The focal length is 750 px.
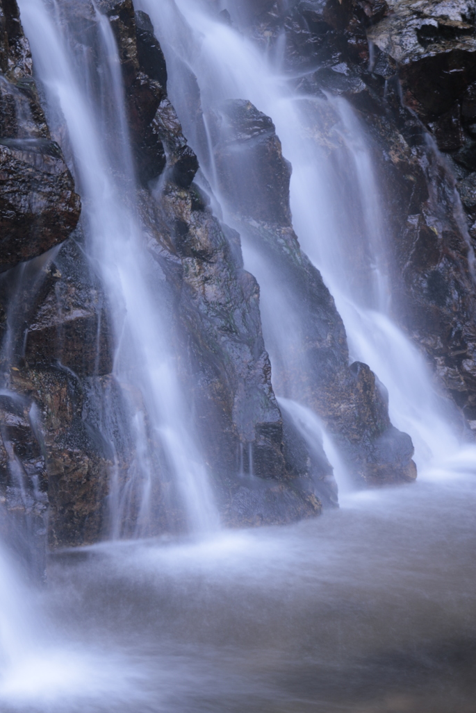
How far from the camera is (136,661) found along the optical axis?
4.80 metres

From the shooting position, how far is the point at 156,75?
9.28 meters

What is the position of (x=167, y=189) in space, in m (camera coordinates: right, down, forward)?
(-0.87, -2.08, 9.23)

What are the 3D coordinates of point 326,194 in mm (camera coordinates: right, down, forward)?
(1536, -2827, 13032)

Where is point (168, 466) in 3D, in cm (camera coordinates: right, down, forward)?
(-72, 113, 789)

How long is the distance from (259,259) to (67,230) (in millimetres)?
4384

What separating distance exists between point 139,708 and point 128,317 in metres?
4.76

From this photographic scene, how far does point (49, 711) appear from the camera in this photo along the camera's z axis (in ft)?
13.8

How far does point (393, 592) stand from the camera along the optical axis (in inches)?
232

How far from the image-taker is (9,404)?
6.58 metres

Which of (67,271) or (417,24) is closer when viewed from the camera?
(67,271)

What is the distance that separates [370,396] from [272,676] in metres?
5.84

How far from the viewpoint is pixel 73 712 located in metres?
4.17

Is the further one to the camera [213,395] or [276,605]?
[213,395]

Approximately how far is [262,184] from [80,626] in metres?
7.37

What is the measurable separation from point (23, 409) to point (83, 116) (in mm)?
3856

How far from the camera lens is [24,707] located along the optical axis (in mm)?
4251

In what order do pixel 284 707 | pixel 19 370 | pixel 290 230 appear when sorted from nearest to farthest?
1. pixel 284 707
2. pixel 19 370
3. pixel 290 230

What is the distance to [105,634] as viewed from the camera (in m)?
5.23

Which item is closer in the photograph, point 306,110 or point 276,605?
point 276,605

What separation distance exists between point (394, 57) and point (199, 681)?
11.5 m

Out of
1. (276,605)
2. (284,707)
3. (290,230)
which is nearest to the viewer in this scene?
(284,707)

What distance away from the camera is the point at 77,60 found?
28.8 ft
